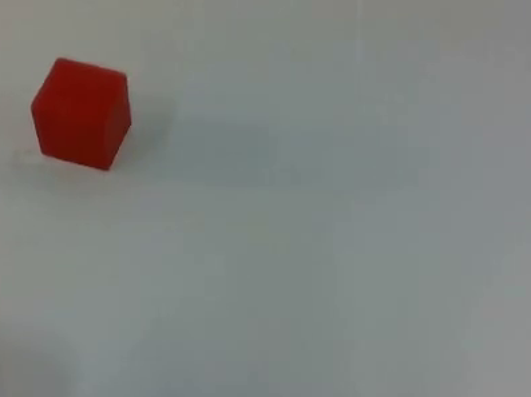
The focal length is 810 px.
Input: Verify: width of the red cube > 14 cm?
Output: No.
